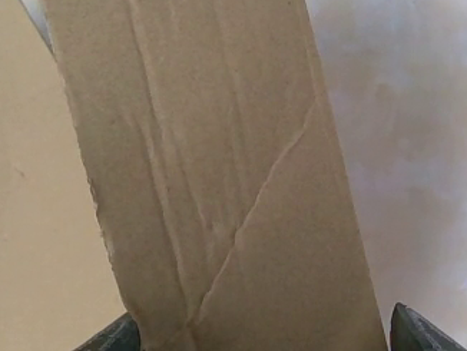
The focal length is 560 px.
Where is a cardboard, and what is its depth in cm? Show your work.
Location: (182, 39)
Opposite edges: (112, 264), (349, 202)
Apparent size = √((349 - 112)² + (264 - 202)²) = 245 px
Real size ≈ 5.6 cm
Depth = focal length × real size / apparent size = 560 × 5.6 / 245 = 12.8 cm
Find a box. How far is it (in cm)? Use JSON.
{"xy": [182, 89], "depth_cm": 12.8}
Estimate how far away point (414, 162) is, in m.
0.28
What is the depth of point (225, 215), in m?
0.13
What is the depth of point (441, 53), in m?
0.27
